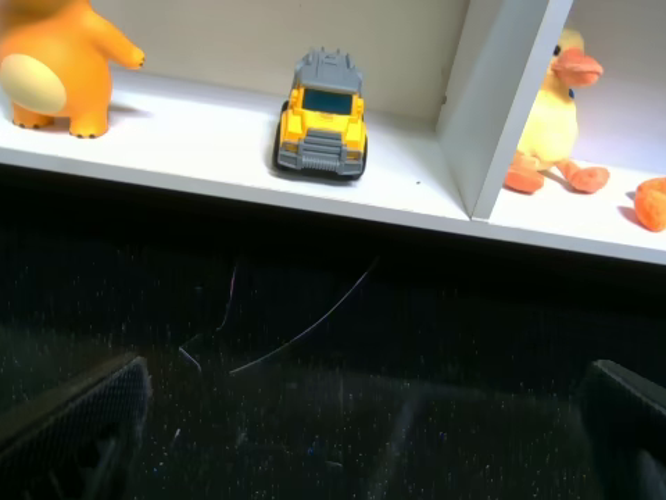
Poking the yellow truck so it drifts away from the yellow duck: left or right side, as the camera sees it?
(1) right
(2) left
1
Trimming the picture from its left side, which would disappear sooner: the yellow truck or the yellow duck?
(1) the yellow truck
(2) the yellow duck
1
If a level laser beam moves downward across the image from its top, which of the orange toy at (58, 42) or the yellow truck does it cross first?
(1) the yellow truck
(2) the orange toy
2
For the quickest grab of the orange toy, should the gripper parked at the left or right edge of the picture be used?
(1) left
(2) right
1
